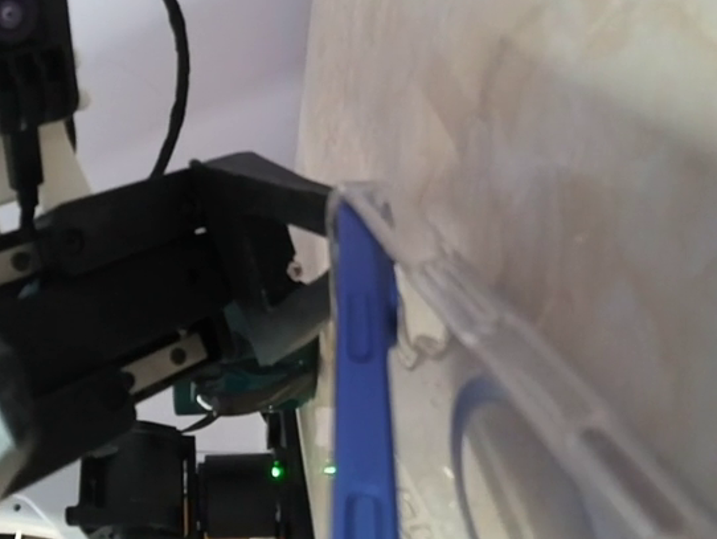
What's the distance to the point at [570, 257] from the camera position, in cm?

12.1cm

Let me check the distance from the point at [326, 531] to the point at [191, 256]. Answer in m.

0.234m

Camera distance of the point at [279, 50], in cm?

50.7cm

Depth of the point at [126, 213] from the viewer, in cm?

19.0cm

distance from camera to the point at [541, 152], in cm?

13.2cm

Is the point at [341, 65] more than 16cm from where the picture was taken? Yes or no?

Yes

